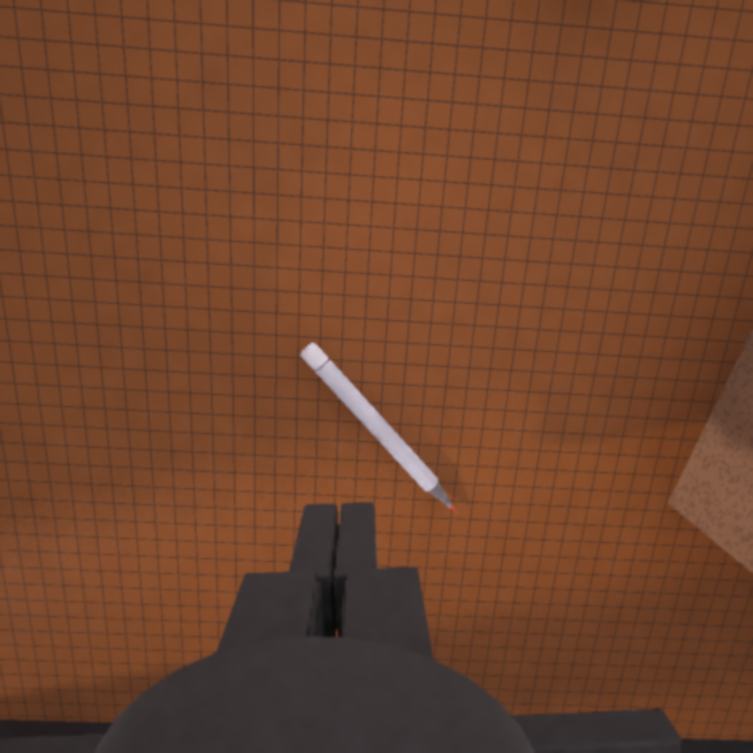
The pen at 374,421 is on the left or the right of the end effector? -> right
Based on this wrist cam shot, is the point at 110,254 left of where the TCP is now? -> yep
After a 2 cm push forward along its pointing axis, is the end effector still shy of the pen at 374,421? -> yep
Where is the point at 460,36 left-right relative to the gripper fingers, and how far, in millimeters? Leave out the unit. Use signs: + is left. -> -41
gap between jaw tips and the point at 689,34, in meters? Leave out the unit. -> 0.204
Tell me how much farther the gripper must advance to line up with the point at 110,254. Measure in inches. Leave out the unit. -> 2.1
